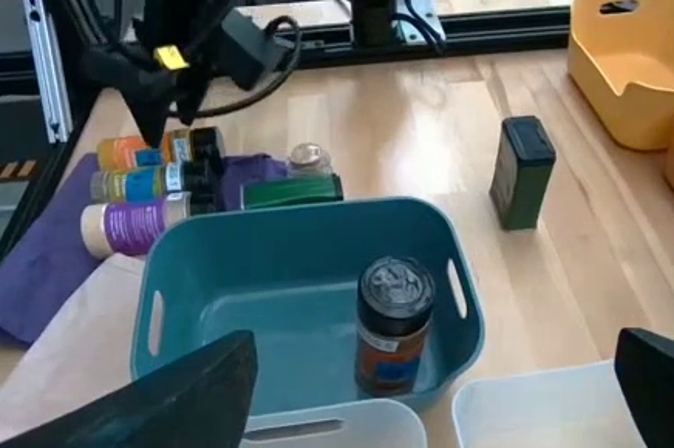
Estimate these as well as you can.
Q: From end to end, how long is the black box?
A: I'd guess 0.097 m.
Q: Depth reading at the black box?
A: It's about 0.405 m away.
